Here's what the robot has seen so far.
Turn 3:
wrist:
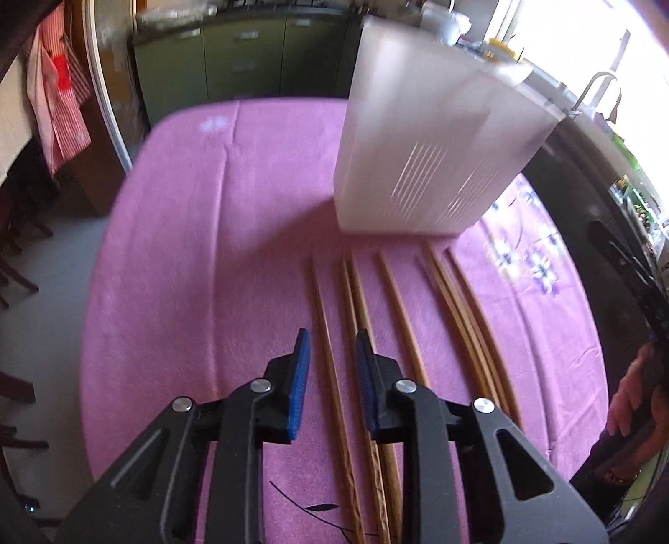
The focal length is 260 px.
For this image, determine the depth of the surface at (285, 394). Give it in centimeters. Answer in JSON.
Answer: {"value_cm": 7.4}
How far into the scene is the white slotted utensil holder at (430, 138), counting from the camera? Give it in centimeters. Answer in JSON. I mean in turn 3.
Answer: {"value_cm": 12.7}
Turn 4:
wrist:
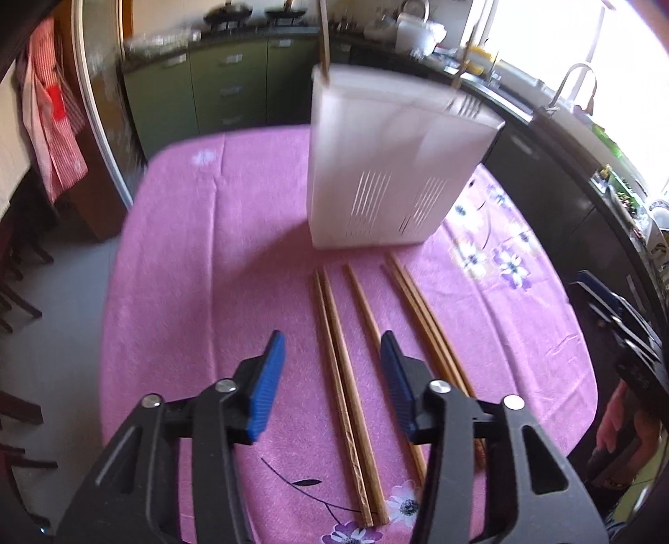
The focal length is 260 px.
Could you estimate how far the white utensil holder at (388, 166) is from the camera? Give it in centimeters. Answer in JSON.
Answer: {"value_cm": 17.2}
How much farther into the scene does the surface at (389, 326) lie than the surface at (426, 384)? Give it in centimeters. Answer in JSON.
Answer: {"value_cm": 14.2}
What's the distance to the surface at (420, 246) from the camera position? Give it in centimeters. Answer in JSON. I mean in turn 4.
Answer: {"value_cm": 27.4}
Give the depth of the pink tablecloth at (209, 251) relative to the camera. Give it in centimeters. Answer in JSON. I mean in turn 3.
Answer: {"value_cm": 18.5}
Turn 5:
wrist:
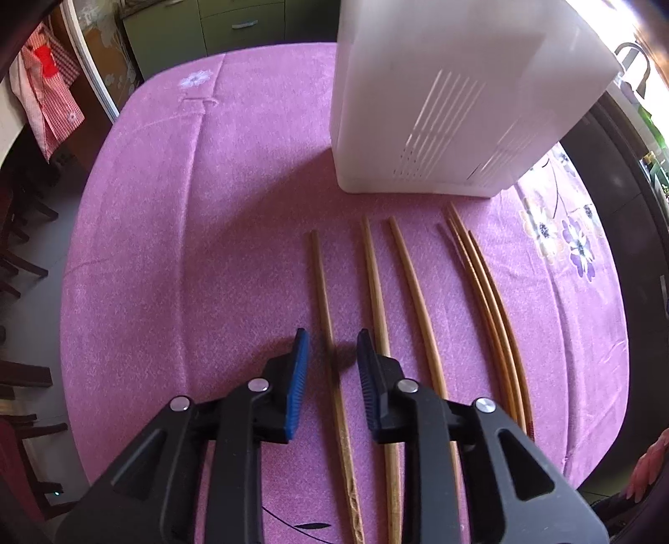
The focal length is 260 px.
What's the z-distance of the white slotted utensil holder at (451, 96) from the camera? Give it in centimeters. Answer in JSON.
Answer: {"value_cm": 8.1}
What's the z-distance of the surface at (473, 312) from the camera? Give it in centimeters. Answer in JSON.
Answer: {"value_cm": 14.2}
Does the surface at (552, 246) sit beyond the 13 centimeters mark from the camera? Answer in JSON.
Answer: {"value": true}
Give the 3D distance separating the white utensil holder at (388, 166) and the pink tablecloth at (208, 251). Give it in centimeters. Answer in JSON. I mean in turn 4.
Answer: {"value_cm": 18.5}
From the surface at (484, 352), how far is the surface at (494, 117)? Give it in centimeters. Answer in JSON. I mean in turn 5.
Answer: {"value_cm": 13.4}
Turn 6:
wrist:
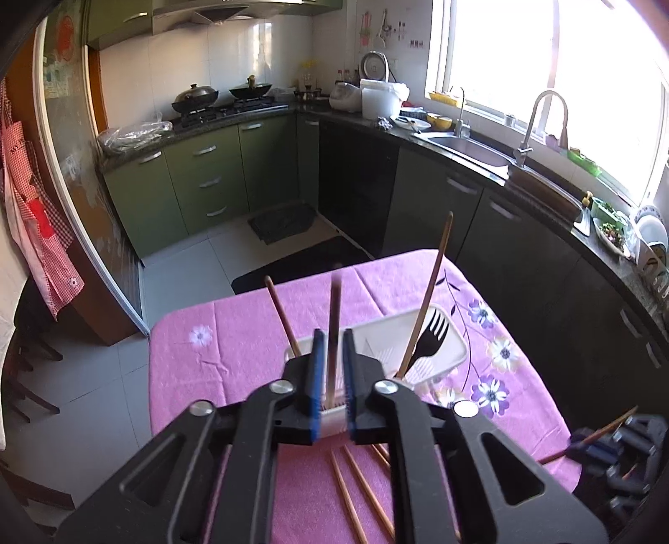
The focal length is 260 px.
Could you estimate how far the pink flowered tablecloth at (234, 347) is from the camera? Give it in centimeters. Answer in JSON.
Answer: {"value_cm": 35.8}
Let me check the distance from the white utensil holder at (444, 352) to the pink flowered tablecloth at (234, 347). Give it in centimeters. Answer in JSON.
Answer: {"value_cm": 29.3}
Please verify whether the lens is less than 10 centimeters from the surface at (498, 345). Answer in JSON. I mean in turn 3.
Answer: {"value": false}
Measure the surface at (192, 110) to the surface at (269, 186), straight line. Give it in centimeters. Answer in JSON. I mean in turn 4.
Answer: {"value_cm": 149.4}
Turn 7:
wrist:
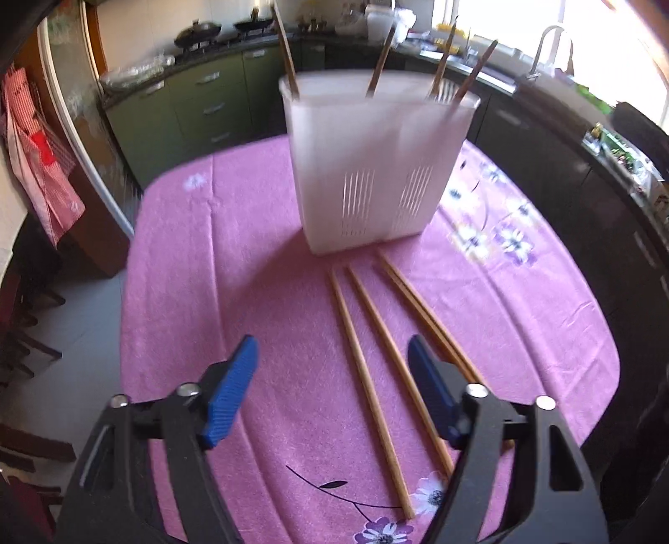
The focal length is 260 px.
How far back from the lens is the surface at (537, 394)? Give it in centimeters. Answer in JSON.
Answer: {"value_cm": 17.4}
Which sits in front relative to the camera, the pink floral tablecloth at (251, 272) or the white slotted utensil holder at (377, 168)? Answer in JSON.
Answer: {"value": "white slotted utensil holder"}
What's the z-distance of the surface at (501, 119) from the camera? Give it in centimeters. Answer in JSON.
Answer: {"value_cm": 59.7}
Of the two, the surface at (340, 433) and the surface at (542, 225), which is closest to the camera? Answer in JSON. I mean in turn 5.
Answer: {"value": "surface at (340, 433)"}
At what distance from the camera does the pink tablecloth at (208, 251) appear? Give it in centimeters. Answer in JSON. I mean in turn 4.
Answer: {"value_cm": 23.6}
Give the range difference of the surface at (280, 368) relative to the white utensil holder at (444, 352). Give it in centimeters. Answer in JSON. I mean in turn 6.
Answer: {"value_cm": 14.1}
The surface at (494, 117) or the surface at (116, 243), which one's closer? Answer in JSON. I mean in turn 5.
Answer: {"value": "surface at (494, 117)"}
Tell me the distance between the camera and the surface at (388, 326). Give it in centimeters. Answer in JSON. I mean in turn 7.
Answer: {"value_cm": 21.8}
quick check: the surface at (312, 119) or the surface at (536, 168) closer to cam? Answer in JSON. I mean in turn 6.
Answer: {"value": "surface at (536, 168)"}
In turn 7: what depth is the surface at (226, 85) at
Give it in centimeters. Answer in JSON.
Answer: {"value_cm": 116.6}
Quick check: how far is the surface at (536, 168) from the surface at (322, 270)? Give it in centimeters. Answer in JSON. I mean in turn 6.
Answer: {"value_cm": 132.1}
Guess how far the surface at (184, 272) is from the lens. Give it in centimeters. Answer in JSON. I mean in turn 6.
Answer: {"value_cm": 145.7}
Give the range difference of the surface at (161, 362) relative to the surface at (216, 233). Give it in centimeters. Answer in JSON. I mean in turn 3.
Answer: {"value_cm": -5.4}
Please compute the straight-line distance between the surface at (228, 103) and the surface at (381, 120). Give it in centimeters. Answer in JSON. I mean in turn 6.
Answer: {"value_cm": 132.2}
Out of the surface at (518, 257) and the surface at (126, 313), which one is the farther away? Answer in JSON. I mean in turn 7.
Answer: {"value": "surface at (518, 257)"}
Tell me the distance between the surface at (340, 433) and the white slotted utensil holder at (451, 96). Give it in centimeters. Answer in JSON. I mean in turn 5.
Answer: {"value_cm": 16.8}
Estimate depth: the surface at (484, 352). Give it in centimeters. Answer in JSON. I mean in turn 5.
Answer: {"value_cm": 13.5}
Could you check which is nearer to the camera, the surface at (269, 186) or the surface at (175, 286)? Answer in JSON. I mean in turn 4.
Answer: {"value": "surface at (175, 286)"}
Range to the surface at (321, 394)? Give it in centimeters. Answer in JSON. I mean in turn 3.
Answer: {"value_cm": 15.1}
